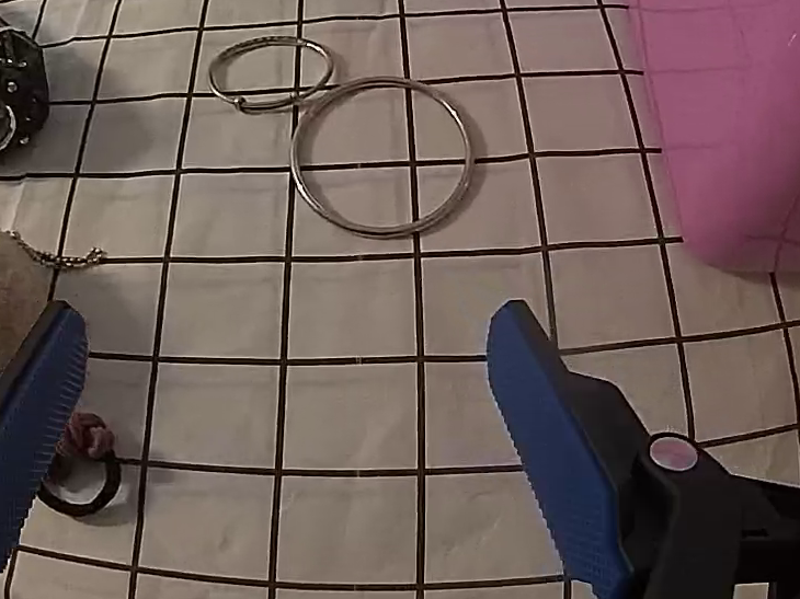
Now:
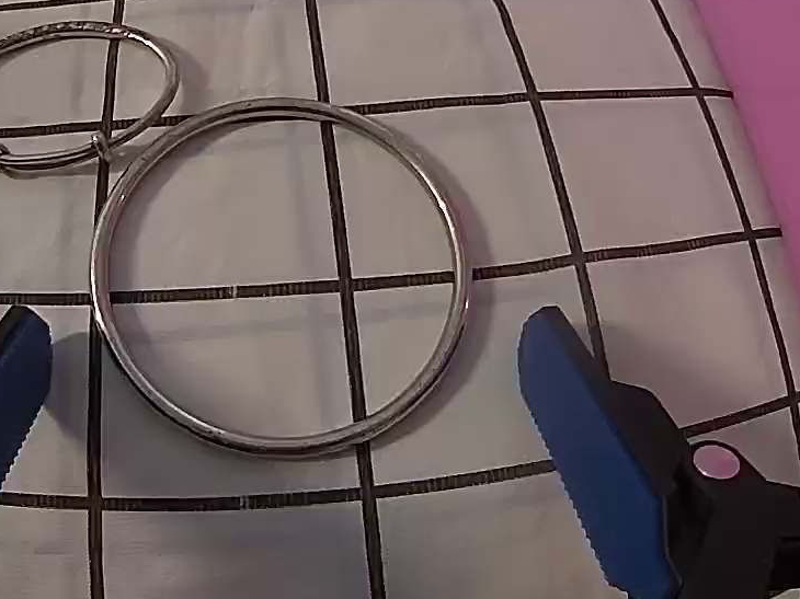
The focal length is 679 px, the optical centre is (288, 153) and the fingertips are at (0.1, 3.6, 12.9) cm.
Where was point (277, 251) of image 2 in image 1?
[381, 148]
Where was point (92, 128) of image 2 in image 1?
[289, 90]
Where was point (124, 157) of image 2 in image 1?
[306, 104]
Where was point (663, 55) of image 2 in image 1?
[604, 51]
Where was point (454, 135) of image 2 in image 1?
[474, 95]
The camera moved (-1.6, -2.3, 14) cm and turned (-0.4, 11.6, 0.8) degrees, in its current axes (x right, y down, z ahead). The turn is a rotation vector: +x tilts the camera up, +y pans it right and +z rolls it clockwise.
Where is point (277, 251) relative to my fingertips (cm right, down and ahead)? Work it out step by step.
Match in image 1: (381, 148)
Lens distortion: small
With the camera's turn undone = (381, 148) rotated by (0.4, -11.6, -0.8) degrees = (243, 143)
Parallax in y = 143 − 251 = -108 px
Pixels from centre = 143 − 153 = -10 px
Depth = (focal length × move down − pixels from centre × move ahead) ÷ parallax = (679 × (-2.3) − (-10) × 14) ÷ (-108) = (-1561.7 − (-140)) ÷ (-108) = -1421.7 ÷ (-108) = 13.2 cm
Right of the camera = (x − centre x) × depth ÷ focal length = (277 − 288) × 13.2 ÷ 679 = -0.2 cm
Down from the camera = (y − centre y) × depth ÷ focal length = (251 − 153) × 13.2 ÷ 679 = 1.9 cm
From the fingertips = (right, down, depth) − fingertips = (-0.2, 1.9, 13.2) − (0.1, 3.6, 12.9) = (-0.3, -1.7, 0.3) cm
Between the fingers? maybe
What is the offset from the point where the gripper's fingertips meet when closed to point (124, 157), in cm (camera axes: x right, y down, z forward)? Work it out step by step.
Match in image 1: (306, 104)
Lens distortion: small
With the camera's turn undone = (306, 104) rotated by (0.4, -11.6, -0.8) degrees = (167, 99)
Parallax in y = 99 − 157 = -58 px
Pixels from centre = 99 − 153 = -54 px
Depth = (focal length × move down − pixels from centre × move ahead) ÷ parallax = (679 × (-2.3) − (-54) × 14) ÷ (-58) = (-1561.7 − (-756)) ÷ (-58) = -805.7 ÷ (-58) = 13.9 cm
Right of the camera = (x − centre x) × depth ÷ focal length = (124 − 288) × 13.9 ÷ 679 = -3.4 cm
Down from the camera = (y − centre y) × depth ÷ focal length = (157 − 153) × 13.9 ÷ 679 = 0.1 cm
From the fingertips = (right, down, depth) − fingertips = (-3.4, 0.1, 13.9) − (0.1, 3.6, 12.9) = (-3.5, -3.5, 1.0) cm
Between the fingers? no
